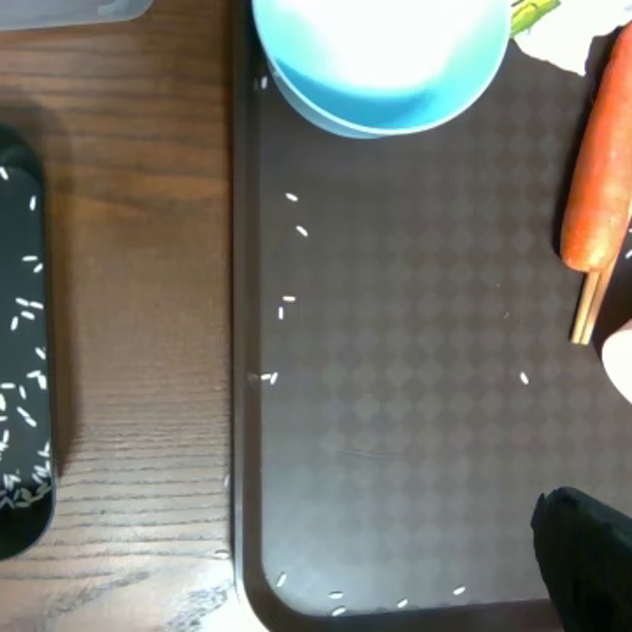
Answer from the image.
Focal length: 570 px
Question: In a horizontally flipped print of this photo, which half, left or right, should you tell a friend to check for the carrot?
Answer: Left.

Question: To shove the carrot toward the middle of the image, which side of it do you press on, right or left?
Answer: Right.

